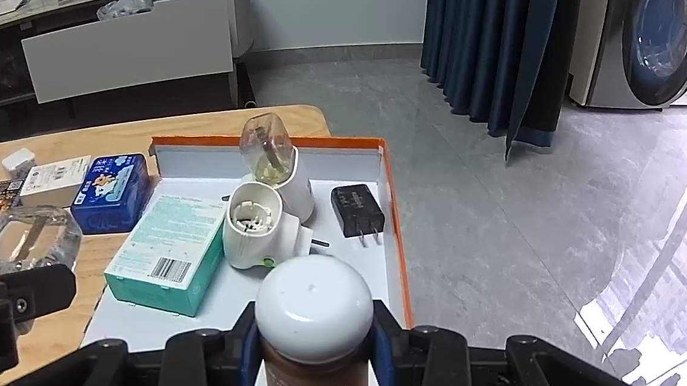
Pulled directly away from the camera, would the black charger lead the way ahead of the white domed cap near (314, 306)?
Yes.
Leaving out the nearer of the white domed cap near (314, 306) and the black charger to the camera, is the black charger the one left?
Yes.
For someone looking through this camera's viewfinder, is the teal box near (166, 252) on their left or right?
Left.
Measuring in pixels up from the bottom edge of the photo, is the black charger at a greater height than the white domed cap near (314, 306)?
Yes.
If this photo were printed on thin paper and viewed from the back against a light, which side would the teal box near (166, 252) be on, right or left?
Right.
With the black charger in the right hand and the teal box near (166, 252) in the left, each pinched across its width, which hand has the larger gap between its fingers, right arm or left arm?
Left arm.
